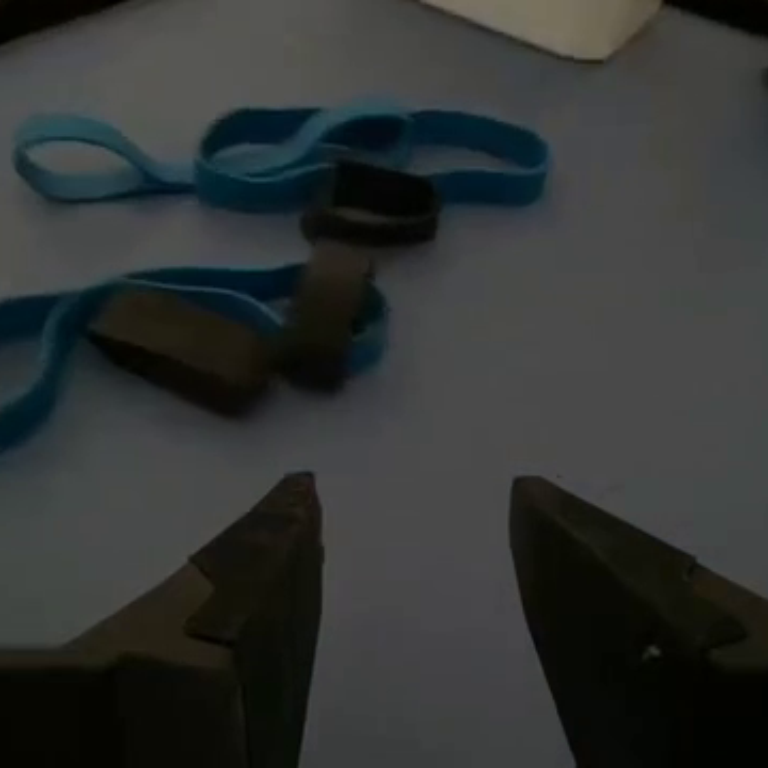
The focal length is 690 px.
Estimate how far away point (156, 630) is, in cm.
6.0
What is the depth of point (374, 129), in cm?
28.1
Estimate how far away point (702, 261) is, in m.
0.28
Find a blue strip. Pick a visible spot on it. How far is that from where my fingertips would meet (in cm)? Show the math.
Where the fingertips would meet: pixel (421, 511), depth: about 11.0 cm
Blue strip: pixel (259, 169), depth: about 27.4 cm
Ahead = object depth - fingertip depth = 27.4 - 11.0 = 16.4 cm
Right of the fingertips: about -4.9 cm
Down from the fingertips: about -10.7 cm
Total distance = sqrt(ahead^2 + right^2 + down^2) = sqrt(16.4^2 + (-4.9)^2 + (-10.7)^2) = 20.2 cm
